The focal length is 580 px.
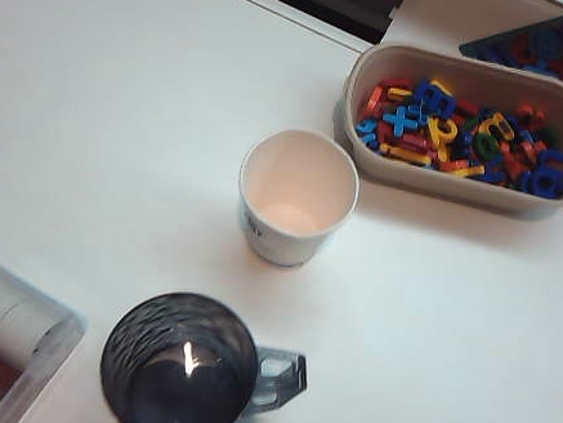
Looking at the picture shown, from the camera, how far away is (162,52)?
1.615ft

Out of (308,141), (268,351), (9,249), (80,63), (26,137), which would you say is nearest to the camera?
(268,351)

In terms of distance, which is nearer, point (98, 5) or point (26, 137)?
point (26, 137)

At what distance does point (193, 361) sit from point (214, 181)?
138mm

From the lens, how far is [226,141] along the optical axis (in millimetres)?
461

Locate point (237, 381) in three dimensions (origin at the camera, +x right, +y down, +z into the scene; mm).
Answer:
(-28, 110, 374)

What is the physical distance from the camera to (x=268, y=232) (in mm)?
346

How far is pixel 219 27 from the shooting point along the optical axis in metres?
0.512

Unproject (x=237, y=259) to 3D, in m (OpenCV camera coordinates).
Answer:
(-0.031, 0.035, 0.418)

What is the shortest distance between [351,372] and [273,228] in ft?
0.406

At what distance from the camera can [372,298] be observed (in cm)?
41.8

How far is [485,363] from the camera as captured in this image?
0.407 m

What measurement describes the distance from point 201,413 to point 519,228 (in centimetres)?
27.8

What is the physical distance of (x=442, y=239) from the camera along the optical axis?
44.7 cm

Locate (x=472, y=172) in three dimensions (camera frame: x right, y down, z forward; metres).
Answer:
(0.141, -0.029, 0.439)

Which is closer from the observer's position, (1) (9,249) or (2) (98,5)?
(1) (9,249)

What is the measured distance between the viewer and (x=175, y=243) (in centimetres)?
41.8

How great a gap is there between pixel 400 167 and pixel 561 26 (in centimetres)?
26.1

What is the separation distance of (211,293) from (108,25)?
251 mm

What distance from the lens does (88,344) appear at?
378 mm

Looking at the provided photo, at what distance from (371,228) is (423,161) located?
0.064m

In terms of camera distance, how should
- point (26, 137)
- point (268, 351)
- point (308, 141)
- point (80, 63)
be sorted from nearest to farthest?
point (268, 351), point (308, 141), point (26, 137), point (80, 63)

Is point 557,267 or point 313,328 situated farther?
point 557,267
